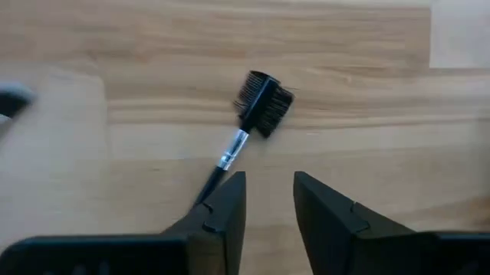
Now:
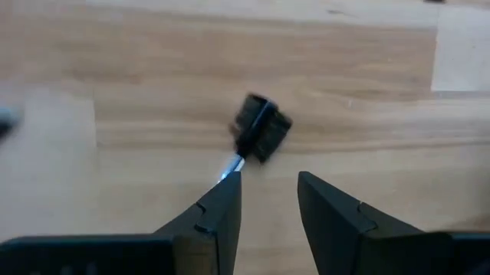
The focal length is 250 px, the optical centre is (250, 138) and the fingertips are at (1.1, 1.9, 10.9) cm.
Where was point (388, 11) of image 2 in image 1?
out of view
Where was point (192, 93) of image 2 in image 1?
[196, 71]
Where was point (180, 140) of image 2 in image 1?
[185, 116]
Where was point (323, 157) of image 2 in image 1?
[325, 133]
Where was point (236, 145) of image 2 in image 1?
[240, 120]
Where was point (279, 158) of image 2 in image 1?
[282, 133]
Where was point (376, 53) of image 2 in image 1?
[372, 32]
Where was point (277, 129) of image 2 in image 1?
[279, 105]
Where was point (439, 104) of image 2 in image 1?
[439, 81]
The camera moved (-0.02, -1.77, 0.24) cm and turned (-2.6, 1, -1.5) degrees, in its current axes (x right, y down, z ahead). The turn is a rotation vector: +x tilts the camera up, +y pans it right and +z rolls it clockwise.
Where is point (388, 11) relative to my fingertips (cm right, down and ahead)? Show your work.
Same point in image 1: out of view, so can't triangulate
Estimated depth: about 12.9 cm
Right of the camera = (x - centre x) * depth / focal length = (388 - 250) * 12.9 / 250 = 7.1 cm
Down from the camera = (y - centre y) * depth / focal length = (11 - 138) * 12.9 / 250 = -6.6 cm
Offset = (right, down, depth) - fingertips = (7.1, -6.6, 12.9) - (1.1, 1.9, 10.9) = (6.0, -8.5, 2.0) cm
Would closing now pinch that exact spot? no
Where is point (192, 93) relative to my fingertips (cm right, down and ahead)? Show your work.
Same point in image 1: (196, 71)
Lens distortion: small
With the camera's turn undone = (196, 71) rotated by (2.6, -1, 1.5) degrees = (193, 57)
Disparity in y = 57 - 93 = -36 px
Pixels from centre = 57 - 138 = -81 px
Depth = (focal length * move down - pixels from centre * move ahead) / disparity = (250 * (-1.77) - (-81) * 0.24) / (-36) = (-442.5 - (-19.44)) / (-36) = -423.06 / (-36) = 11.8 cm
Right of the camera = (x - centre x) * depth / focal length = (192 - 250) * 11.8 / 250 = -2.7 cm
Down from the camera = (y - centre y) * depth / focal length = (93 - 138) * 11.8 / 250 = -2.1 cm
Offset = (right, down, depth) - fingertips = (-2.7, -2.1, 11.8) - (1.1, 1.9, 10.9) = (-3.8, -4.0, 0.9) cm
Would closing now pinch that exact spot? no
